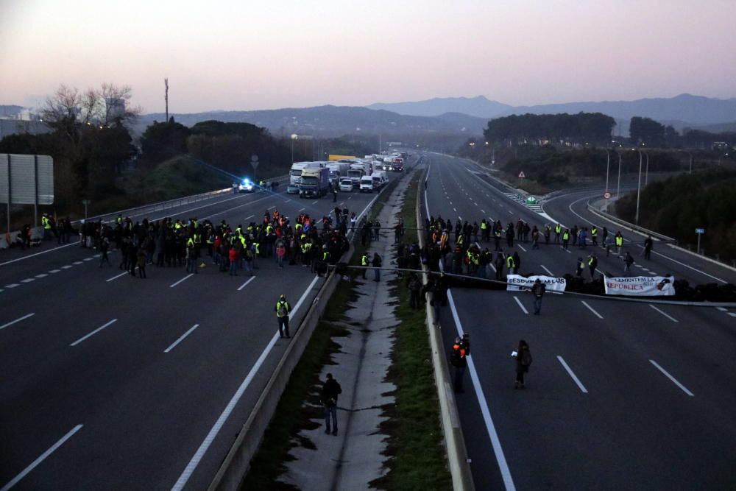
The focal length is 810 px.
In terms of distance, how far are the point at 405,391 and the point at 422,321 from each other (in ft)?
23.7

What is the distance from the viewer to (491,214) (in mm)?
65000

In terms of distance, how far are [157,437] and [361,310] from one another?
51.0 ft

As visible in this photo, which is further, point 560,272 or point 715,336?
point 560,272

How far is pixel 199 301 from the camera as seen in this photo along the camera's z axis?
27.3m

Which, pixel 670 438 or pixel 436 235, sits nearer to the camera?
pixel 670 438

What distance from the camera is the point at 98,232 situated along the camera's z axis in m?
36.8

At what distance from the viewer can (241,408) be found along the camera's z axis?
1664cm

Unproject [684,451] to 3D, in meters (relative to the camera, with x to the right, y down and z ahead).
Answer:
(5.81, 3.78, 14.88)

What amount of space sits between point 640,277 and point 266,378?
58.6 feet

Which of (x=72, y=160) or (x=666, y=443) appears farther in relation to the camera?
(x=72, y=160)

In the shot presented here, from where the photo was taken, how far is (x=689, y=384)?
765 inches

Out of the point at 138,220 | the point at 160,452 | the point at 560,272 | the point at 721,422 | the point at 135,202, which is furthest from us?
the point at 135,202

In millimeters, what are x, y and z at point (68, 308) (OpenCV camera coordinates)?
(-9301, 1940, 25156)

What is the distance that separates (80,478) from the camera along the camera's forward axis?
1280 centimetres

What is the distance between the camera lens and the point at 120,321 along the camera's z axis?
77.8ft

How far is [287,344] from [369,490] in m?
8.39

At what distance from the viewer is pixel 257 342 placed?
22.2m

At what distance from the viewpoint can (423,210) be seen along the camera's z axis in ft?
217

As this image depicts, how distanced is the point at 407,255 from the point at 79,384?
1892 centimetres

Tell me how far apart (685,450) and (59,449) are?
11.2 m

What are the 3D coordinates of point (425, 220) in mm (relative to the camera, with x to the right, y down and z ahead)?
(3839, -1684, 54594)

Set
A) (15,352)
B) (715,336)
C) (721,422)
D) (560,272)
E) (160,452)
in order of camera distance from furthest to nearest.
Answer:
1. (560,272)
2. (715,336)
3. (15,352)
4. (721,422)
5. (160,452)
